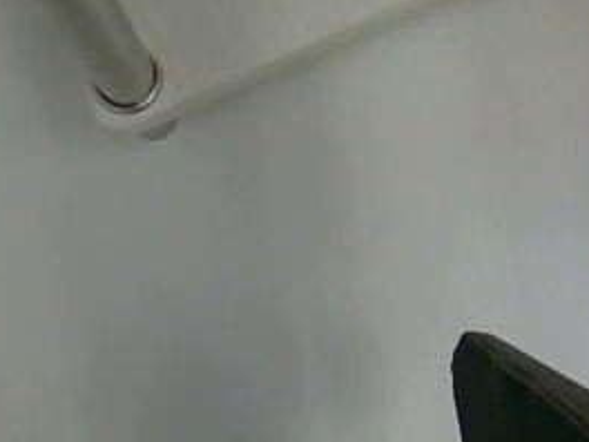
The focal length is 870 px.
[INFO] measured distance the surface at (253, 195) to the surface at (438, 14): 12.5 cm
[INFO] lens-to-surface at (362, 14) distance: 37.0 cm
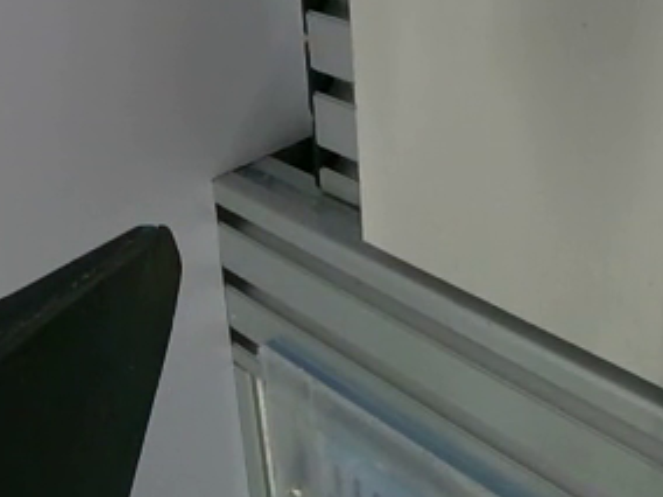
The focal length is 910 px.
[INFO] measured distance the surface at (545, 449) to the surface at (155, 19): 19.0 cm
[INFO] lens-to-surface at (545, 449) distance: 27.5 cm
